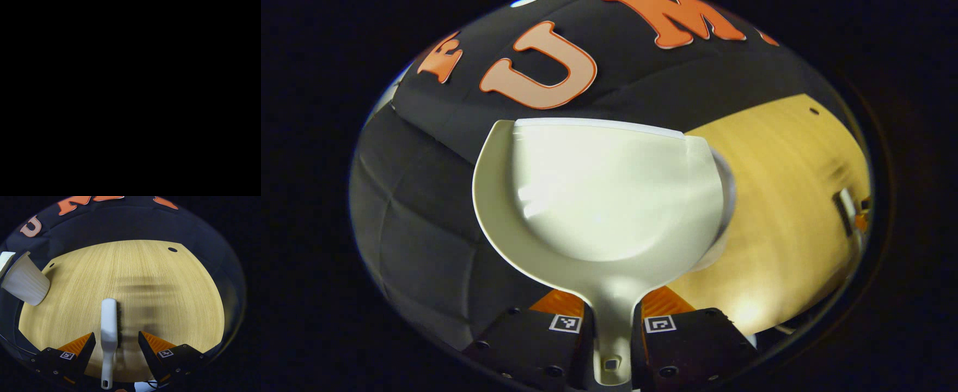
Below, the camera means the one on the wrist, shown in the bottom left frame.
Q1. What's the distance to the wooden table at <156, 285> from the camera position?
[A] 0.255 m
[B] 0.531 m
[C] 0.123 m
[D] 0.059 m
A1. [A] 0.255 m

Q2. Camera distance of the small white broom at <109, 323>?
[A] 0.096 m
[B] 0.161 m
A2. [B] 0.161 m

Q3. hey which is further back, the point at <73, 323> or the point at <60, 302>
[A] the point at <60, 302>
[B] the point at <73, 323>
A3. [A] the point at <60, 302>

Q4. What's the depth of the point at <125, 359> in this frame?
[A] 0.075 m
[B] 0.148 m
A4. [B] 0.148 m

